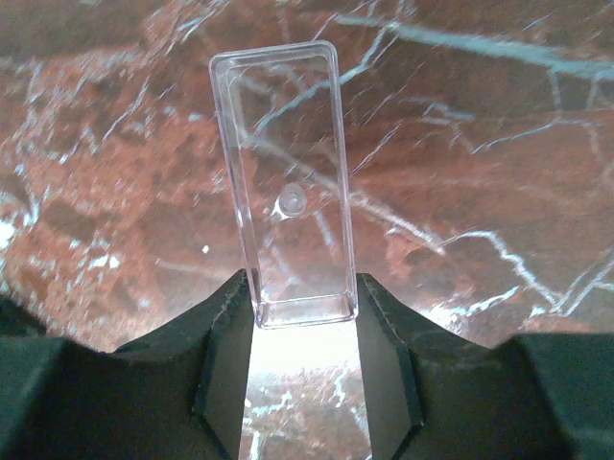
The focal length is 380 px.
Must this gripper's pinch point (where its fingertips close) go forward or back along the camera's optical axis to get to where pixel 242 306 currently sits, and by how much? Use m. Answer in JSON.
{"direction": "back", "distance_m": 0.034}

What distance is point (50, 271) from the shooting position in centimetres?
22.4

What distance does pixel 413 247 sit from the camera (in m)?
0.21

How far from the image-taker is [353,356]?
22.6cm

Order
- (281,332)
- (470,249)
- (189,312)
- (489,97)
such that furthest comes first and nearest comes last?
1. (281,332)
2. (470,249)
3. (489,97)
4. (189,312)

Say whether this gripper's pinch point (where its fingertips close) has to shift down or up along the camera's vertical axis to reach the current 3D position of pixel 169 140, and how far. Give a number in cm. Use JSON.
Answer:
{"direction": "up", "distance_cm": 6.7}

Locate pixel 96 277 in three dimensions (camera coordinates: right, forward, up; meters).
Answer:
(-0.127, 0.223, -0.027)

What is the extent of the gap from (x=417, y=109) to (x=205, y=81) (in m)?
0.11

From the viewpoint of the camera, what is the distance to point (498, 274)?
20.7 centimetres

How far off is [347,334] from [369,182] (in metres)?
0.09

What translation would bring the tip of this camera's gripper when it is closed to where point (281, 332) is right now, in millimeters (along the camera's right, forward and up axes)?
(-11, 77, -41)

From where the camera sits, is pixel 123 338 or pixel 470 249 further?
pixel 123 338

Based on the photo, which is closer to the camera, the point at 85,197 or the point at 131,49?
the point at 131,49

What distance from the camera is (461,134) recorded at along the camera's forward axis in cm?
18.9

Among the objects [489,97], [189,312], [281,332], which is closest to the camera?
[189,312]

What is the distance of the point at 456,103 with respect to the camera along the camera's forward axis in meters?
0.19

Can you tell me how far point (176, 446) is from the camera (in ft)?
0.22

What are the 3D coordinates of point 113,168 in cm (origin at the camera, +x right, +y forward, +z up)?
(-10.7, 20.5, 3.6)

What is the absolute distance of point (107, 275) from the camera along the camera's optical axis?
22.2 centimetres

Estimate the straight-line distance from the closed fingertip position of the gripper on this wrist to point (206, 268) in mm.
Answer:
87

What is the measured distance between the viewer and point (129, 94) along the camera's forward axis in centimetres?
19.4

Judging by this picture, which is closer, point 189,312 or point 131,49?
point 189,312

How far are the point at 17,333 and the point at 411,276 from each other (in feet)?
0.81

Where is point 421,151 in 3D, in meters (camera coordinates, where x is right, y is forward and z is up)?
(0.057, 0.193, 0.042)

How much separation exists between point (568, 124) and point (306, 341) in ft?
0.59

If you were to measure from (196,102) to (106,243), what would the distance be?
0.10 meters

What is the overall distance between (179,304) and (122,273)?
0.125ft
